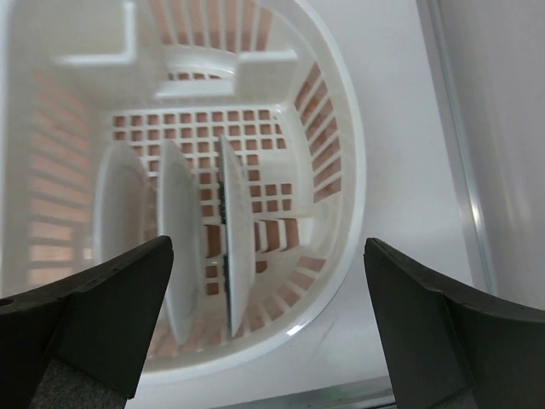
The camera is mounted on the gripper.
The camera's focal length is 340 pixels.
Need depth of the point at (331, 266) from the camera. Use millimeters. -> 307 mm, roughly.
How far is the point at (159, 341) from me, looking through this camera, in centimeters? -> Roughly 32.9 cm from the viewpoint.
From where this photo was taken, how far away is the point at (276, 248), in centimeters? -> About 40.8 cm.
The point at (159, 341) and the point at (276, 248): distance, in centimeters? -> Best guess: 16.1 cm.
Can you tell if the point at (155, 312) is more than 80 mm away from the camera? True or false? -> True.
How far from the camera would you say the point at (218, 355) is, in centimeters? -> Close to 27.9 cm.
